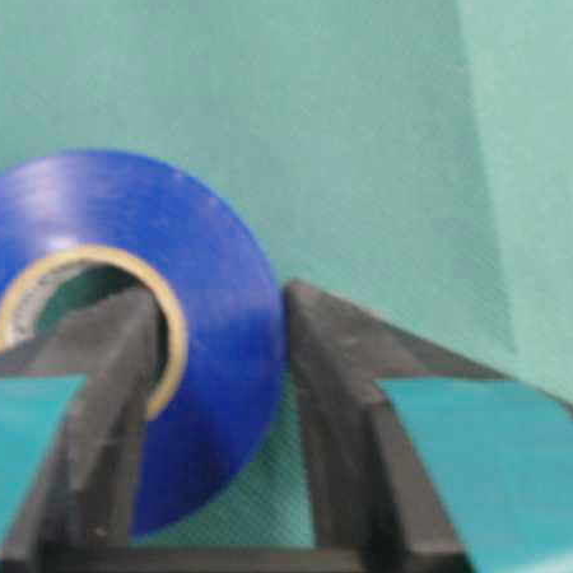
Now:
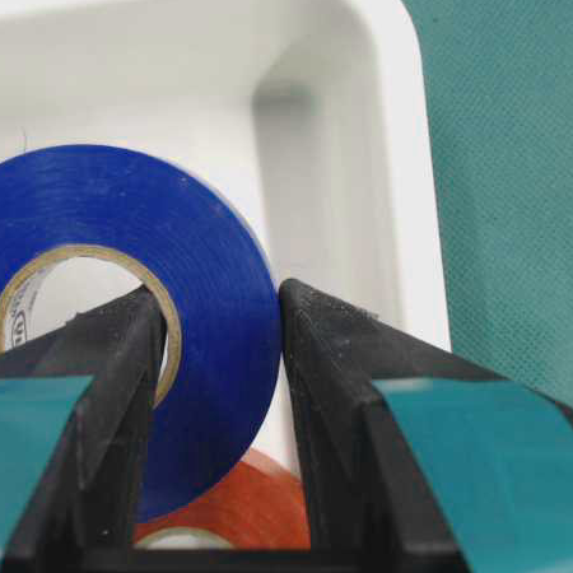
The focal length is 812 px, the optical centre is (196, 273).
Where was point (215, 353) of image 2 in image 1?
moved
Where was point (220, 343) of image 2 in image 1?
moved
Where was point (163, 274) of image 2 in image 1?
moved
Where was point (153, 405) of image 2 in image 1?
moved
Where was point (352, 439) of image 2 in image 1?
on the gripper
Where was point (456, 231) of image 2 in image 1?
out of view
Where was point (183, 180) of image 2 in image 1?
moved
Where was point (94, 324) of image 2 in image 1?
on the gripper
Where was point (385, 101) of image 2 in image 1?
out of view
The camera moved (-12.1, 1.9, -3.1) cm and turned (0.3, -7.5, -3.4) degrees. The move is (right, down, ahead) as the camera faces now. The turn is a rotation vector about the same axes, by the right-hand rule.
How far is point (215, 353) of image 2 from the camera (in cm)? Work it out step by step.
In image 1: it moved, so can't triangulate
Depth ≈ 14.3 cm
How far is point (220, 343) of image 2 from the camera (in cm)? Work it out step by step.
In image 1: it moved, so can't triangulate
Depth ≈ 14.3 cm
